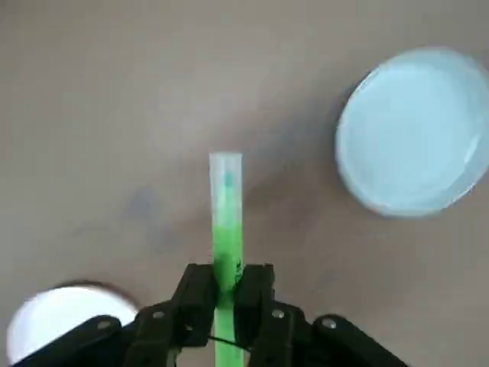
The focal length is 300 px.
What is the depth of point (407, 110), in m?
0.340
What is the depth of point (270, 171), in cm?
35.6
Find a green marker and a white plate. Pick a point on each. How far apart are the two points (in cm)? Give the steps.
Green marker: pixel (230, 245), depth ≈ 13.3 cm
White plate: pixel (413, 131), depth ≈ 34.5 cm
Difference in the image plane ≈ 22.3 cm
Depth difference = 34.5 − 13.3 = 21.2 cm
Distance = √(difference in the image plane² + depth difference²) = √(22.3² + 21.2²) = 30.8 cm
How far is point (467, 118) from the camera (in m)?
0.341
